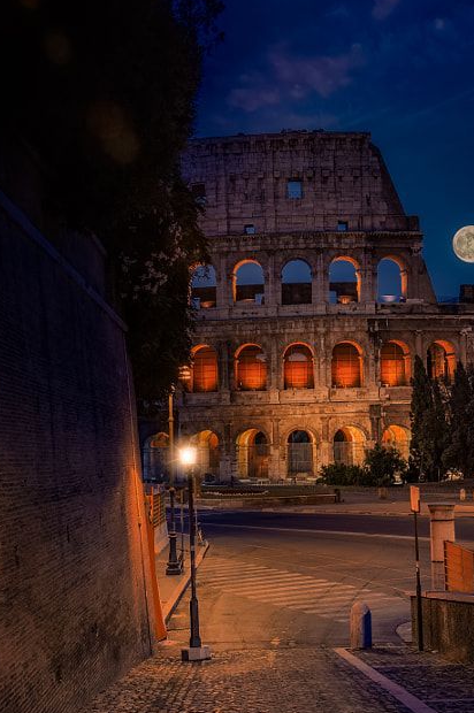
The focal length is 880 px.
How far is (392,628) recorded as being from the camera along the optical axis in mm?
18989

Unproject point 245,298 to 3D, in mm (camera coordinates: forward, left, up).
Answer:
(67551, -677, 4480)

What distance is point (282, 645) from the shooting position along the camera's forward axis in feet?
58.6

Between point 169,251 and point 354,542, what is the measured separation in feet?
51.8

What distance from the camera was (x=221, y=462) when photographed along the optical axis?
5995 centimetres

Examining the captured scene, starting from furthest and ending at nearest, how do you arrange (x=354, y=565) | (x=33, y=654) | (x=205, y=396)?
(x=205, y=396) > (x=354, y=565) > (x=33, y=654)

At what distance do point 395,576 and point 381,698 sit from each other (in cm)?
1424

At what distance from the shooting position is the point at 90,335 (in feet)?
50.1

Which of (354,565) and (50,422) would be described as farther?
(354,565)

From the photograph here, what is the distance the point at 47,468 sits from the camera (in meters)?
11.1

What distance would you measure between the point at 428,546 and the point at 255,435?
106 ft

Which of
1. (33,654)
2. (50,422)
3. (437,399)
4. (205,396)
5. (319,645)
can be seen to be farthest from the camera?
(205,396)

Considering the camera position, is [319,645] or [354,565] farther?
[354,565]

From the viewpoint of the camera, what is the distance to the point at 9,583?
347 inches

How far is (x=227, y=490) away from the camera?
5354 cm

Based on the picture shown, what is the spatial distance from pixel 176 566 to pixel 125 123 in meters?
18.2

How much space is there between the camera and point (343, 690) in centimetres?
1176

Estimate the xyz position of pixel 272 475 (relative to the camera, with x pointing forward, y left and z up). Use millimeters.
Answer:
(59265, -2385, -8065)

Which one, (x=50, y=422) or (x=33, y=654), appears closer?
(x=33, y=654)

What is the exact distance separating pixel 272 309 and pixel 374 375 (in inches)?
332

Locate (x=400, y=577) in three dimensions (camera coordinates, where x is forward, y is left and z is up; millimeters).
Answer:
(24596, -4641, -6268)

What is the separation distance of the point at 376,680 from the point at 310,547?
18.5m

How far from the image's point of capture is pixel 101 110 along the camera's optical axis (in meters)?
10.9
